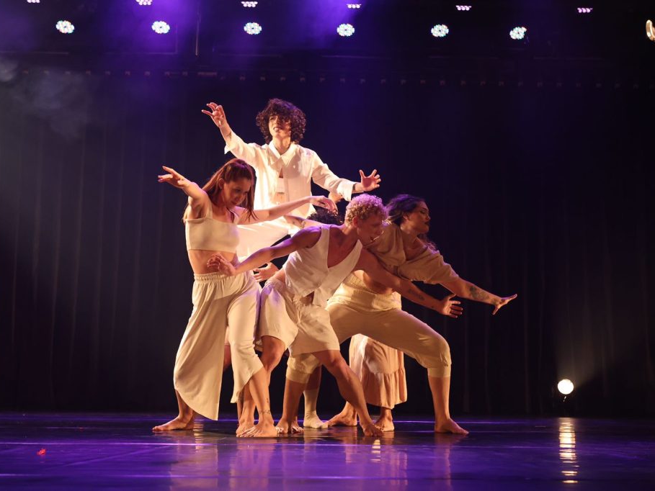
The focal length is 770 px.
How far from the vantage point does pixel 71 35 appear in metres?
6.40

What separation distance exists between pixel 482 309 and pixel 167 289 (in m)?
2.81

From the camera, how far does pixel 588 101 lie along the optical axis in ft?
22.9

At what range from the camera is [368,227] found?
12.2 feet

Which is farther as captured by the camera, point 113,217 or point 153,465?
point 113,217

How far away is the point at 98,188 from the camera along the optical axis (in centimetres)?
689

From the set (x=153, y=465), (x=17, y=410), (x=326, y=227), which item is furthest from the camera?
(x=17, y=410)

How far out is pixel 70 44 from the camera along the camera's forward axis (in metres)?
6.41

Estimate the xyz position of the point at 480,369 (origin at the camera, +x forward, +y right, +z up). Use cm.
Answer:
(680, 135, -110)

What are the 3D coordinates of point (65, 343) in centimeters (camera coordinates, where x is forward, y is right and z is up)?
(670, -229, -86)

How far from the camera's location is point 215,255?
142 inches

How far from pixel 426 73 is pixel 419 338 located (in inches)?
129

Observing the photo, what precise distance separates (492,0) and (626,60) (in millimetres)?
1293

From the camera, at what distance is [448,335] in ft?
22.4

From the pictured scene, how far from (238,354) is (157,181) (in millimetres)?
3559

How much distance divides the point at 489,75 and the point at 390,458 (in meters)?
4.61

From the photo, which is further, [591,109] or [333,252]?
[591,109]

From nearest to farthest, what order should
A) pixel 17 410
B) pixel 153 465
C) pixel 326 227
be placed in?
pixel 153 465 → pixel 326 227 → pixel 17 410

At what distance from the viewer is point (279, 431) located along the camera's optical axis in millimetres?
3665

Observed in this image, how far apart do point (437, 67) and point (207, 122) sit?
6.93 ft

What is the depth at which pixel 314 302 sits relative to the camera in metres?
3.83

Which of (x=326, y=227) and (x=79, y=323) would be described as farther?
(x=79, y=323)

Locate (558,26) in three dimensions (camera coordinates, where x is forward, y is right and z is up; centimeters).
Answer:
(647, 194, 184)
